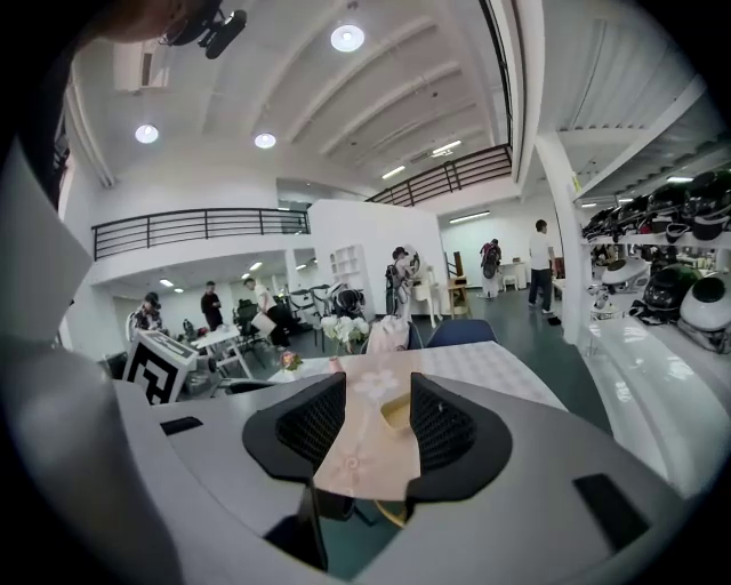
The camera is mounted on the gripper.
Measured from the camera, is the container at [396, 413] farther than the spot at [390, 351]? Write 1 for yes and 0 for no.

0

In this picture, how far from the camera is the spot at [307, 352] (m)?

Estimated at 2.969 m.

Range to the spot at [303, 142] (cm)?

489.9 cm or so.

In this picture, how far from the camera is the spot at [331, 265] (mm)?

The spot at [331, 265] sits about 4681 mm away.

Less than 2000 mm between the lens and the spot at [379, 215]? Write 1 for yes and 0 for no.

0

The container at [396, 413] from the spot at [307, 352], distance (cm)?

Approximately 289.8 cm.

